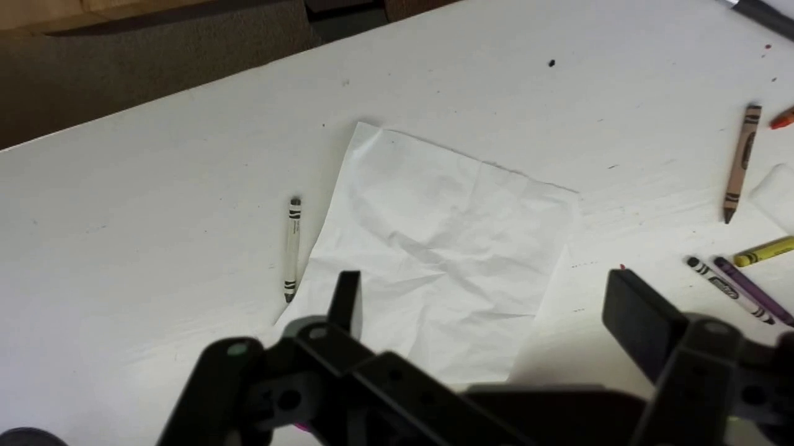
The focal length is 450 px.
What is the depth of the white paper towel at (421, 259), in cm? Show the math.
True span ≈ 19.1 cm
Endpoints: (323, 226), (541, 299)
Apparent span = sqrt((541 - 323)^2 + (299 - 226)^2) = 230 px
Depth = focal length * true span / apparent span = 450 * 19.1 / 230 = 37.4 cm
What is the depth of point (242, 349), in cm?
10.6
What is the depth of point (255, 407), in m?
0.104
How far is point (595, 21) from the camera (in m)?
0.344
